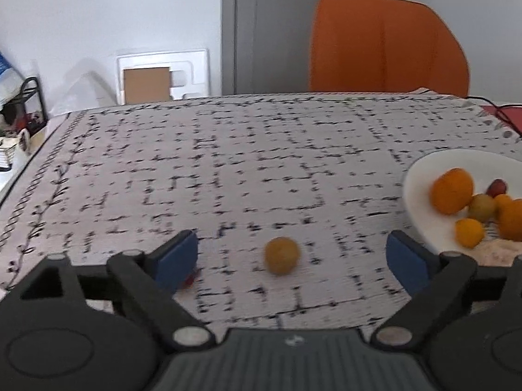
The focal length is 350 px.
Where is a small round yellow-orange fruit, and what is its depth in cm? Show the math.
Pixel: (281, 255)
Endpoints: (263, 256), (300, 256)
Span in the image = 300 - 263 = 37 px
Real span ~ 2.5 cm
Distance from the camera = focal length * real span / span in the image = 350 * 2.5 / 37 = 23.6 cm
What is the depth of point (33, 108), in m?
1.428
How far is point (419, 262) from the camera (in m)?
0.106
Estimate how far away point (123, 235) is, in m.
0.246
